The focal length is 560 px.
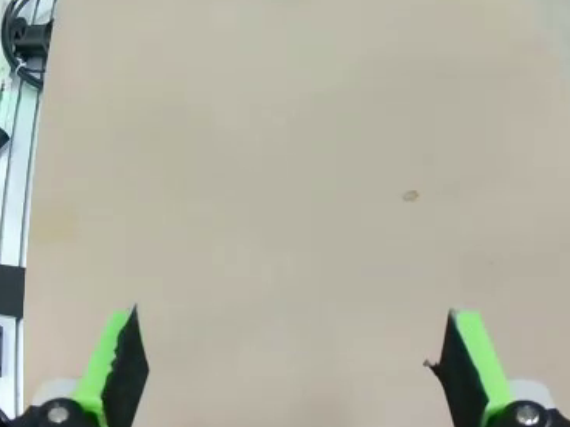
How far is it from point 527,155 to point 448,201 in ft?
0.37

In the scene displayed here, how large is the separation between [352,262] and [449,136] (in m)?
0.17

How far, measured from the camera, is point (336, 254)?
0.48 metres

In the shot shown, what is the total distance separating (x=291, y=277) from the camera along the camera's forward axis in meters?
0.47

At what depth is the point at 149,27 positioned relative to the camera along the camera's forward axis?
1.890 ft

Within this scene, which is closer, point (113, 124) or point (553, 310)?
point (553, 310)

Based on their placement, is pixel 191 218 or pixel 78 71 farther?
pixel 78 71

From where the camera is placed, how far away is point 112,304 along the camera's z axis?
1.470 ft

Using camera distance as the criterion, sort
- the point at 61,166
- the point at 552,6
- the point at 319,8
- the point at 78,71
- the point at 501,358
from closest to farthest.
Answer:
the point at 501,358, the point at 61,166, the point at 78,71, the point at 319,8, the point at 552,6

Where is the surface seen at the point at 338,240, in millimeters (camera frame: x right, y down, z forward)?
(47, 24, 486)

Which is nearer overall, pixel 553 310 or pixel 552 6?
pixel 553 310

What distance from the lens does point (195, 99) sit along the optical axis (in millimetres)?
537

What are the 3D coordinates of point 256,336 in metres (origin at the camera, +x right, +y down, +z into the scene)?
(-0.023, 0.101, 0.446)

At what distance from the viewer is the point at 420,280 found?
1.557 feet

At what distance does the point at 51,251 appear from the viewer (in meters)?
0.46

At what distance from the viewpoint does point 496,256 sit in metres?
0.49

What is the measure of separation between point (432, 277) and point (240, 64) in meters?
0.29

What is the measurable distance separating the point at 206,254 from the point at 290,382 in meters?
0.13

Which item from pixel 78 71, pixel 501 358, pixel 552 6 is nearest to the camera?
pixel 501 358

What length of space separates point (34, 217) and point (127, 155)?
106 mm

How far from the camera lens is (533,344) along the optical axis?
0.46 meters

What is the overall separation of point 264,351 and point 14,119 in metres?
0.49

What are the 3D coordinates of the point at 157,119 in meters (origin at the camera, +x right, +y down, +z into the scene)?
(-0.125, -0.091, 0.525)
